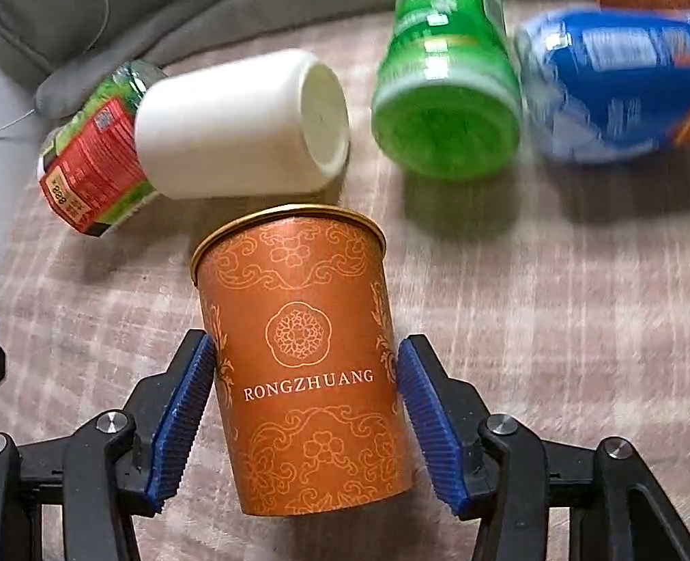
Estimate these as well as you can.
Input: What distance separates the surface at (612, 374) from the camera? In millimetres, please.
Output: 135
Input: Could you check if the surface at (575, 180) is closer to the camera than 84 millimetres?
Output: No.
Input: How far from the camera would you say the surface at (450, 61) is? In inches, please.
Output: 5.4
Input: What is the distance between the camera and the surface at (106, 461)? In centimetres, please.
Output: 6.3
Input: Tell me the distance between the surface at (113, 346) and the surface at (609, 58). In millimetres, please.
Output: 289
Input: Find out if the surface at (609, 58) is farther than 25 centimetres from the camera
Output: No.
